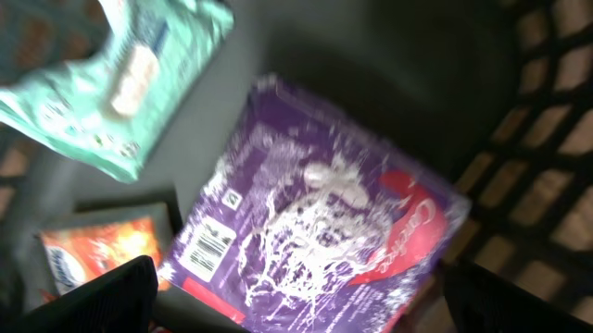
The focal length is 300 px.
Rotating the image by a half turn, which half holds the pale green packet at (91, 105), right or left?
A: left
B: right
B
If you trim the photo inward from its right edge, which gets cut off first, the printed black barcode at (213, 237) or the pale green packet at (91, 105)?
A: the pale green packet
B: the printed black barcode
B
